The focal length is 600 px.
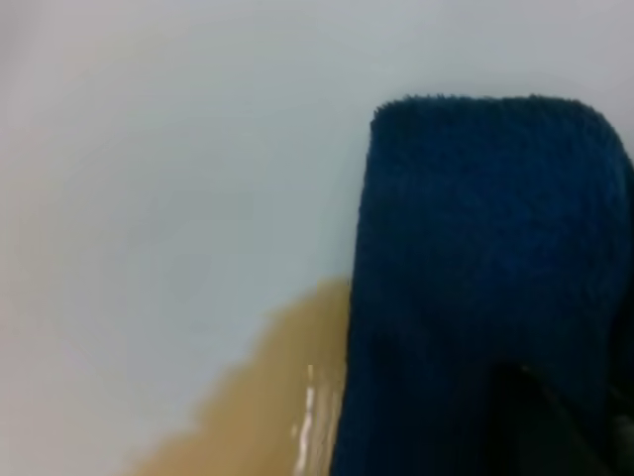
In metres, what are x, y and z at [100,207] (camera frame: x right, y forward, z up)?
(-0.049, 0.139, 0.008)

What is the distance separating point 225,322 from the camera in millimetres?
133

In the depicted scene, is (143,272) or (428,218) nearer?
(428,218)

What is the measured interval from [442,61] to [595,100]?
0.116 ft

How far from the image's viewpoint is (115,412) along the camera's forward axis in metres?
0.13

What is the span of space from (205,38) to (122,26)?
0.02m

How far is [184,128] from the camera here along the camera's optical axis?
0.464 feet

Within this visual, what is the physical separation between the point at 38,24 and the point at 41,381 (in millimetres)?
85

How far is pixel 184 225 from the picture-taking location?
13.8 centimetres

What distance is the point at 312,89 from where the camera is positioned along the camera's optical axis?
141mm

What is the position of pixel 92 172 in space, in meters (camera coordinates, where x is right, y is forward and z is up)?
(-0.051, 0.141, 0.017)

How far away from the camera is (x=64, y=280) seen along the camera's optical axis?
137mm

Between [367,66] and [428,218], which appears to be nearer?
[428,218]

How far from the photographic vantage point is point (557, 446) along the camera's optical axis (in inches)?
3.66

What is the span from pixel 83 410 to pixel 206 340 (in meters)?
0.03

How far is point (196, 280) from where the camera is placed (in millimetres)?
135

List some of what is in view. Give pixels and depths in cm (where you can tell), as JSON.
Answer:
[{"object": "tan tea stain", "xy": [267, 407], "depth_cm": 13.0}, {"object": "blue rag", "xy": [476, 258]}]
